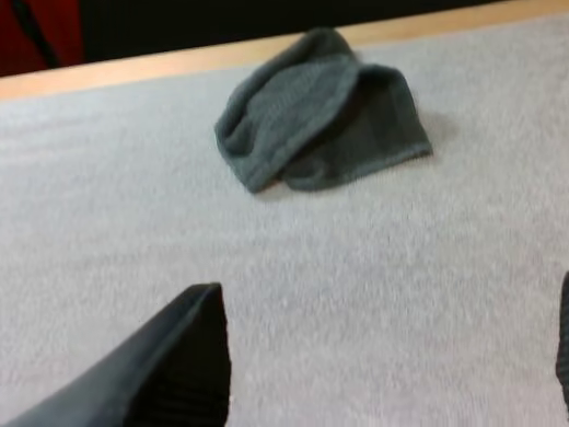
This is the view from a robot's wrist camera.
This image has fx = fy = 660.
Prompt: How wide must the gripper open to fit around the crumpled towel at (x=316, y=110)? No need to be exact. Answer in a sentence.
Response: To fit around the crumpled towel at (x=316, y=110), the fingers should spread 17 cm.

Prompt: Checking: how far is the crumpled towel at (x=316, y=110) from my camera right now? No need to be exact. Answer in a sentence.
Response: Judging by eye, the crumpled towel at (x=316, y=110) is 56 cm from the camera.

